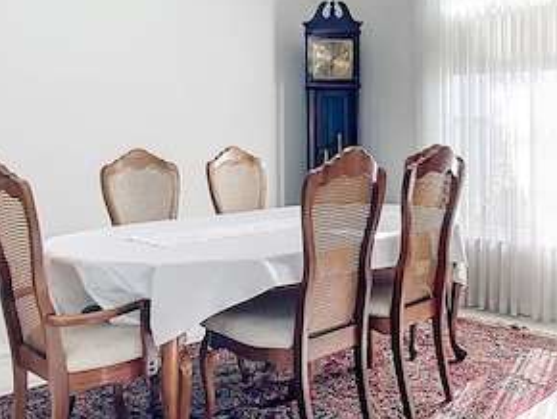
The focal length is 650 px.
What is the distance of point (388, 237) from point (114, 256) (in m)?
1.17

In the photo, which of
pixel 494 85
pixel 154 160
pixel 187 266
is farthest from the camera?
pixel 494 85

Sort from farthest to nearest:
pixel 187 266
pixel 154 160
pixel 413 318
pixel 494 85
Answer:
pixel 494 85 > pixel 154 160 > pixel 413 318 > pixel 187 266

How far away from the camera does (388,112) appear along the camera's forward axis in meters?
4.96

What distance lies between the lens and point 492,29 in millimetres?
4192

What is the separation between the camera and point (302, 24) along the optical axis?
5.11m

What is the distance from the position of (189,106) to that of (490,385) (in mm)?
2546

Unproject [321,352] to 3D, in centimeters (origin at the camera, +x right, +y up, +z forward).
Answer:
(16, -50, 239)

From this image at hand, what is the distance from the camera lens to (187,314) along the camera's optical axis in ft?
7.09

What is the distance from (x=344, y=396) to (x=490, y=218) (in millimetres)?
1940

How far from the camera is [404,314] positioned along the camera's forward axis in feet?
9.05

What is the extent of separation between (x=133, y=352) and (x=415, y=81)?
10.5 feet

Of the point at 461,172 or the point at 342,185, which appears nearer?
the point at 342,185

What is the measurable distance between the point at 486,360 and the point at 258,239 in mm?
1579

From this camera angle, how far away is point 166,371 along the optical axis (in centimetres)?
223

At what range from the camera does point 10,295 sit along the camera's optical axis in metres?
2.29

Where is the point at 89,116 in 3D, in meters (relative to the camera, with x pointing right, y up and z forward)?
(-1.13, 0.57, 3.90)

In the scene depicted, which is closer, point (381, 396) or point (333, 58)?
point (381, 396)

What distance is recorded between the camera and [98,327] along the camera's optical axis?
7.79 feet

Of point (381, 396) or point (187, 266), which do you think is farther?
point (381, 396)

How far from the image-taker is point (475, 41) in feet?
14.1

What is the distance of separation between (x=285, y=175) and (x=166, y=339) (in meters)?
3.06

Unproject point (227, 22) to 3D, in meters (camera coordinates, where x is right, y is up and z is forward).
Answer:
(-0.36, 1.35, 4.59)
